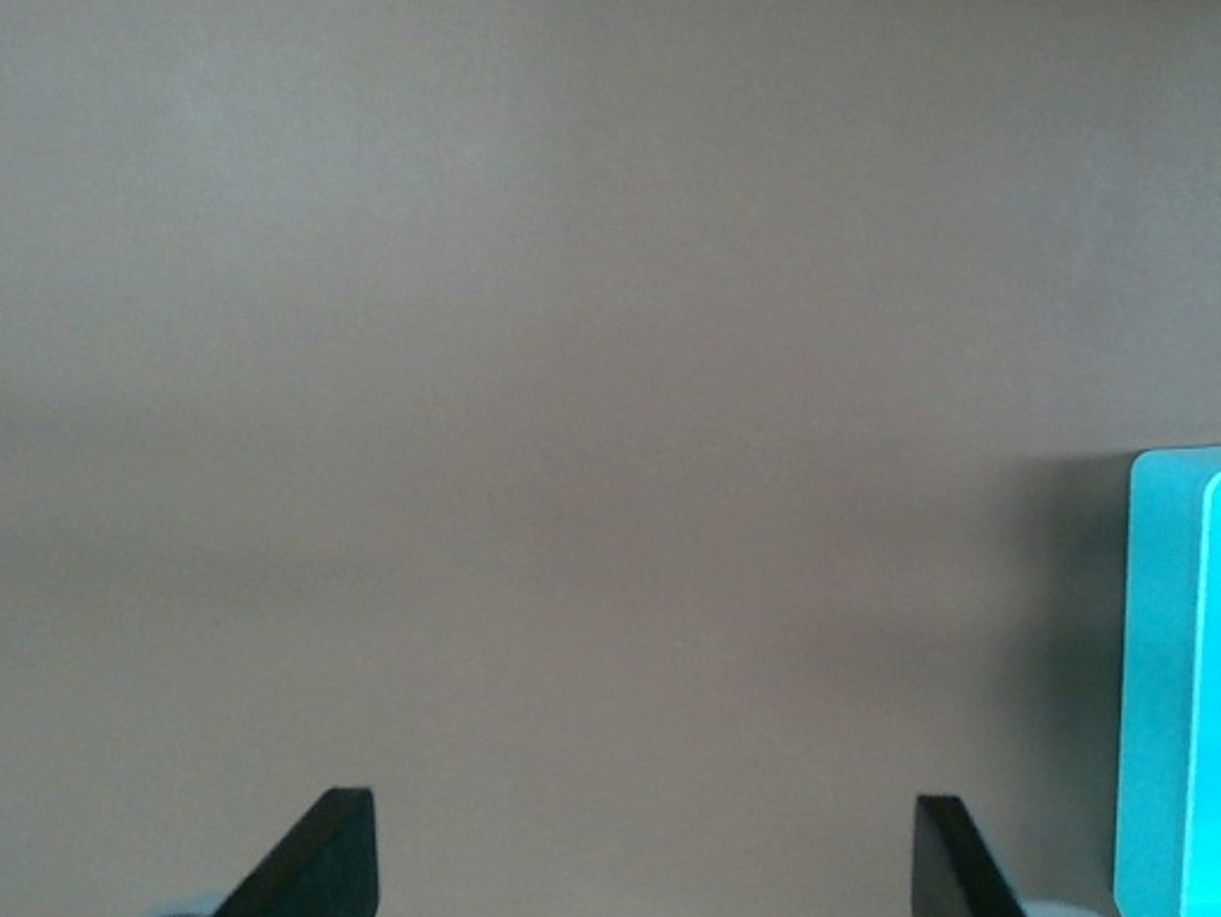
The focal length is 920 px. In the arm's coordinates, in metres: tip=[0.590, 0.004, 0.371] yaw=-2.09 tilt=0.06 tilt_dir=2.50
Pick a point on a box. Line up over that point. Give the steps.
Box: pixel (1167, 692)
Where the gripper would land: (692, 472)
Error right in the image ≈ 0.259 m
Error up in the image ≈ -0.118 m
Image right, in the arm's axes = (cos(yaw), sin(yaw)) = (cos(-2.09), sin(-2.09)) = (-0.496, -0.868)
Image up, in the arm's axes = (-sin(yaw), cos(yaw)) = (0.868, -0.496)
Move = error right × image right + error up × image up = 0.259 × (-0.496, -0.868) + (-0.118) × (0.868, -0.496) = (-0.231, -0.166) m
Goal = tip + move = (0.590, 0.004) + (-0.231, -0.166) = (0.359, -0.162) m
Distance to move = √((-0.231)² + (-0.166)²) = 0.284 m
Lined up to begin with (within 0.02 m)? 0.284 ≥ 0.02, so no
